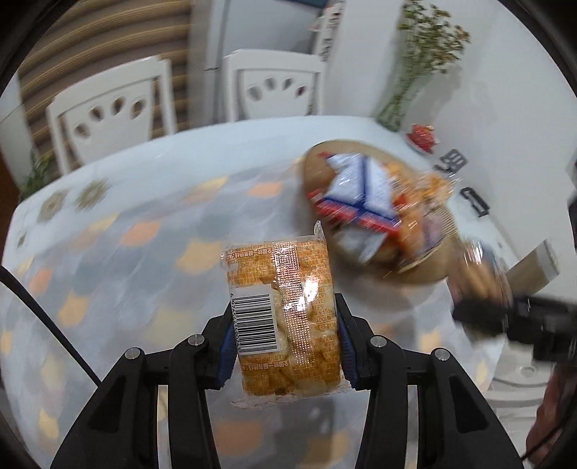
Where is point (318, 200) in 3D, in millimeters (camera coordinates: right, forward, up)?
(35, 234, 45)

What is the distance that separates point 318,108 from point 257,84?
255 mm

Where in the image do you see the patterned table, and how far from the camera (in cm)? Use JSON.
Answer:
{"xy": [126, 216], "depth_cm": 26.4}

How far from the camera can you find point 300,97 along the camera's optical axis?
633mm

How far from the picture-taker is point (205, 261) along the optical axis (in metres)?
0.246

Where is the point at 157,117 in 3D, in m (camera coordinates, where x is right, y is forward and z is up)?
(-0.351, 0.463, 0.341)

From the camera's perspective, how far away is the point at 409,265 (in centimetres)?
25.7

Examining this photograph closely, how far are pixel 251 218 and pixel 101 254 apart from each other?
216 mm

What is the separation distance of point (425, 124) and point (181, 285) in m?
0.891

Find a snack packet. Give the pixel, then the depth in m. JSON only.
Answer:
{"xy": [284, 318], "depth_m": 0.085}

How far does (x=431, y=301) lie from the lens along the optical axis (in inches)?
10.84

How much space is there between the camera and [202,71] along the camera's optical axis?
74.0 centimetres

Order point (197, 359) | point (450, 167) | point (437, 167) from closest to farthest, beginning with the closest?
point (197, 359) → point (450, 167) → point (437, 167)

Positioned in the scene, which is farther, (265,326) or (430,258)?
(430,258)

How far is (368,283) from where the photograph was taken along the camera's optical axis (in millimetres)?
273

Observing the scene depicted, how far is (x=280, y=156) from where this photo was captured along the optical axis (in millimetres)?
409

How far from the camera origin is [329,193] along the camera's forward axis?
0.224 metres

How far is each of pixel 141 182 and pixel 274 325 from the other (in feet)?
1.171

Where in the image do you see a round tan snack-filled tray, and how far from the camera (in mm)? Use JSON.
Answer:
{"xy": [438, 269], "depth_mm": 241}

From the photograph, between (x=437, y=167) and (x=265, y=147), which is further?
(x=437, y=167)
